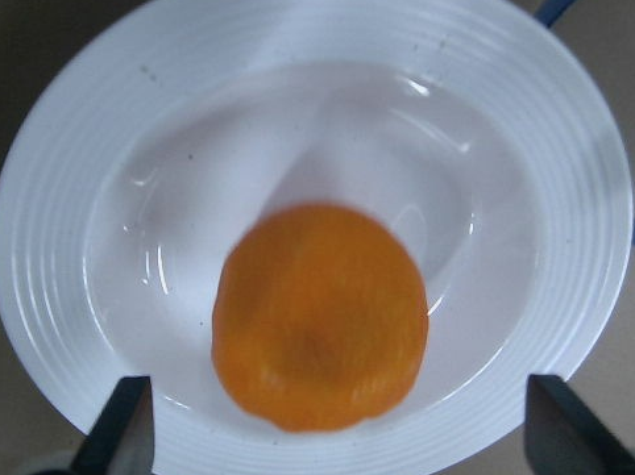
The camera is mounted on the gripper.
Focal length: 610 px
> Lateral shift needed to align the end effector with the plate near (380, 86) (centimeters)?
right: 1.8
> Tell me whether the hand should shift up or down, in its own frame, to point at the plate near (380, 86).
up
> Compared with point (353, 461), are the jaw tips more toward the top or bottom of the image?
top
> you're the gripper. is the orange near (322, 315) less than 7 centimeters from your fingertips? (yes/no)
yes
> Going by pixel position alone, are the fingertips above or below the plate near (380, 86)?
below
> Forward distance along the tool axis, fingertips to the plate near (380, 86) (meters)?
0.048
